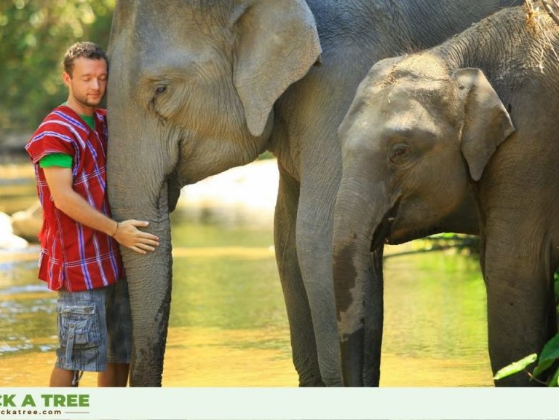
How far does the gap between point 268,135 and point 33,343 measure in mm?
2746

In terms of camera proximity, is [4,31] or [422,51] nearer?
[422,51]

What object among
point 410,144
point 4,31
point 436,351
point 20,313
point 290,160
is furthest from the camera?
point 4,31

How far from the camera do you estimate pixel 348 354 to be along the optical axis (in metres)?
5.05

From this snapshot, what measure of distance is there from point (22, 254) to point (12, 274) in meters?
1.69

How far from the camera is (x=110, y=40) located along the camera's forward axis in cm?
588

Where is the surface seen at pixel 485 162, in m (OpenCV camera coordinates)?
(0.82, -0.19, 4.99)

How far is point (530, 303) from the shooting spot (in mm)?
4997

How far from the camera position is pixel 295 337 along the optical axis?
6.29 m

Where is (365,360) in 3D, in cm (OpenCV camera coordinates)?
(36, 63, 525)

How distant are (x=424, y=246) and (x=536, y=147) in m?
5.31

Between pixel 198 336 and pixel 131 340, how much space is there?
2047 mm

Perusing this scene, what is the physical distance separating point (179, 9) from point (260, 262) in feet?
18.7

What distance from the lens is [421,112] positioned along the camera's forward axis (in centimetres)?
496

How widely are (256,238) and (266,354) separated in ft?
18.8

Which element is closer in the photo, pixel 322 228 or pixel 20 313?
pixel 322 228

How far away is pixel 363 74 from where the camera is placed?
18.5 ft

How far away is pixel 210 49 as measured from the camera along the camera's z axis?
5780 millimetres

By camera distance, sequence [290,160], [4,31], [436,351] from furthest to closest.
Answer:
[4,31], [436,351], [290,160]

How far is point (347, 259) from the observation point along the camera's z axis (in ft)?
16.1

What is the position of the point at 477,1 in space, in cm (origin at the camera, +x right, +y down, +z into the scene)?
(95, -100, 597)

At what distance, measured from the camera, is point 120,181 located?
564cm

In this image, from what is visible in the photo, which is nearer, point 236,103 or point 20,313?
point 236,103
